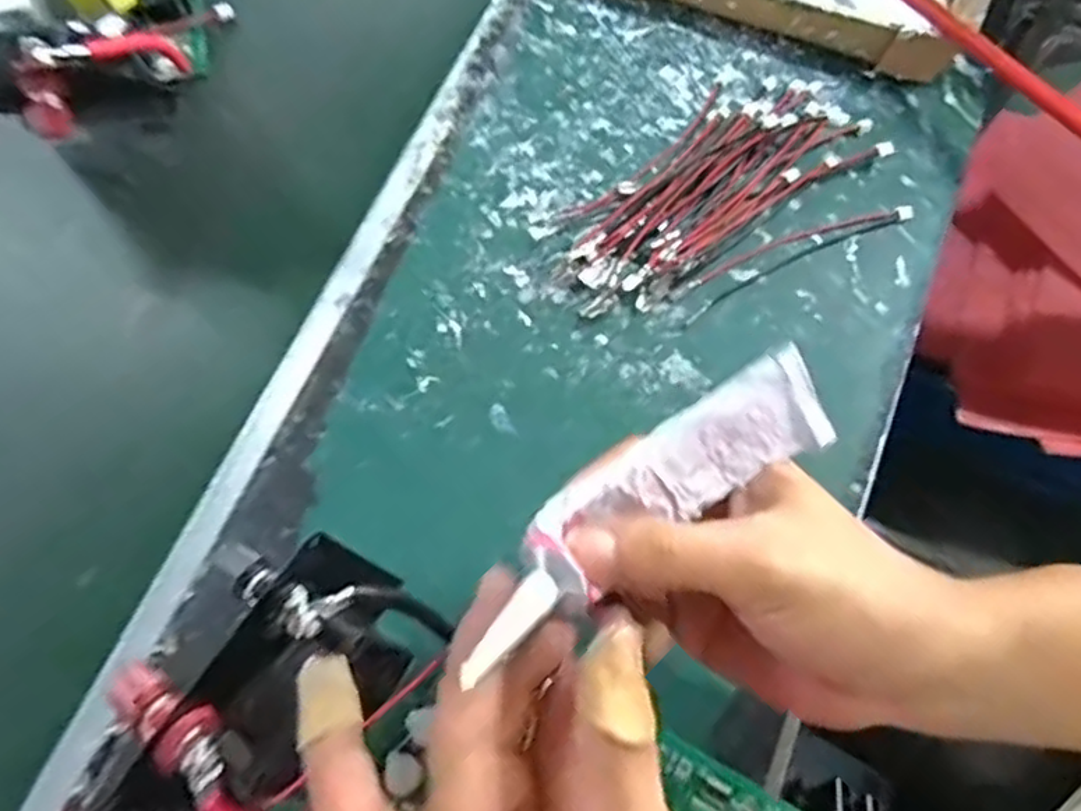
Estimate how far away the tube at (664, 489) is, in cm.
24.9
